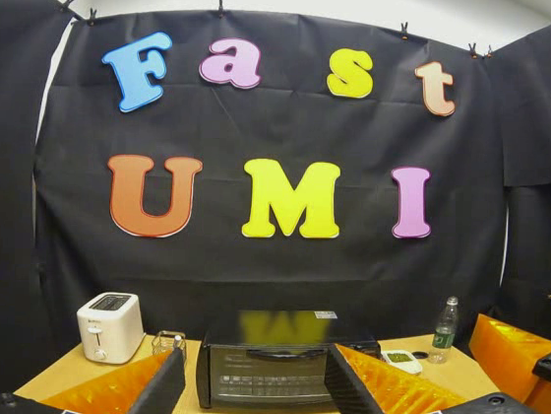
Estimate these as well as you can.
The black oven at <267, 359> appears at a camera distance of 48.9 cm.
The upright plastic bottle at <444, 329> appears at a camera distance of 66.8 cm.
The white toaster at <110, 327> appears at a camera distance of 60.8 cm.
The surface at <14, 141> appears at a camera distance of 71.6 cm.
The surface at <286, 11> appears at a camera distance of 112.6 cm.
